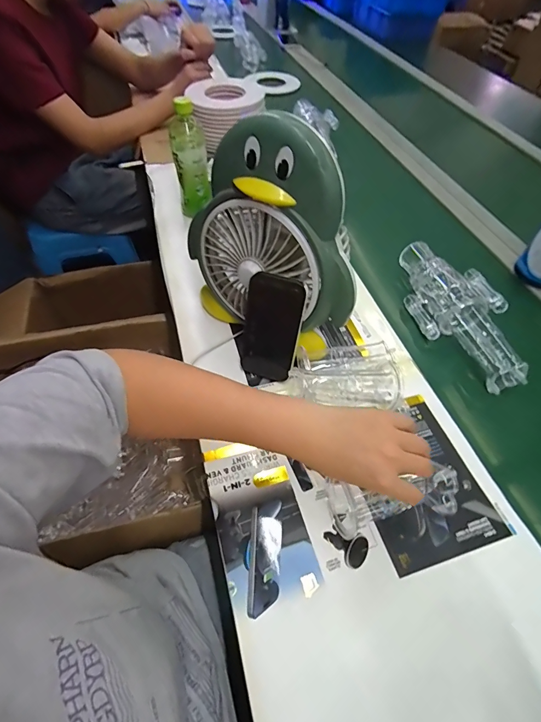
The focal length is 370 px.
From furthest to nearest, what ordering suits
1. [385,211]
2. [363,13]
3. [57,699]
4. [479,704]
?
[363,13] → [385,211] → [479,704] → [57,699]

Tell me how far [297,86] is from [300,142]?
3.787ft

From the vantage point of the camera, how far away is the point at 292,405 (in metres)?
0.351

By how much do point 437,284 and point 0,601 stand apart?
0.652 m

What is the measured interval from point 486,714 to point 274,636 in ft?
0.650

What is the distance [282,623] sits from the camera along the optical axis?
14.44 inches

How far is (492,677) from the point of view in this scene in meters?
0.347

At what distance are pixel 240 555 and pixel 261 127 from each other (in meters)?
0.457

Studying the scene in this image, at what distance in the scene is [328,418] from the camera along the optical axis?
0.342 metres

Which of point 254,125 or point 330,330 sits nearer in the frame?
point 254,125

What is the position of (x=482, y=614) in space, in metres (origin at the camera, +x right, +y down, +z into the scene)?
(0.216, 0.258, 0.376)

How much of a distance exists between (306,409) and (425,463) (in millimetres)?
124

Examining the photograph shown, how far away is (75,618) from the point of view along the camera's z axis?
0.818 feet

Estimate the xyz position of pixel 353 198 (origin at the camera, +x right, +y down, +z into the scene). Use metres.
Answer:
(0.199, -0.389, 0.886)

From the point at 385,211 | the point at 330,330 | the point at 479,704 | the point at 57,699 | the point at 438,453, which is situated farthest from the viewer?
the point at 385,211

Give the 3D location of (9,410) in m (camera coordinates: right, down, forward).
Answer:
(-0.180, 0.034, 0.255)

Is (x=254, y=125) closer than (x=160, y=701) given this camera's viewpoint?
No

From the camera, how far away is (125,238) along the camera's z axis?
1.246 meters

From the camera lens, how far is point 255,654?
35.1 centimetres

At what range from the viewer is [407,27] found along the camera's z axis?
165.2 cm

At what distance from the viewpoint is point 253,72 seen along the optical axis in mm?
1355

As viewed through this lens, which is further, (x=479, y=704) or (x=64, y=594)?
(x=479, y=704)

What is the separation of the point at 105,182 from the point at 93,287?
0.343m
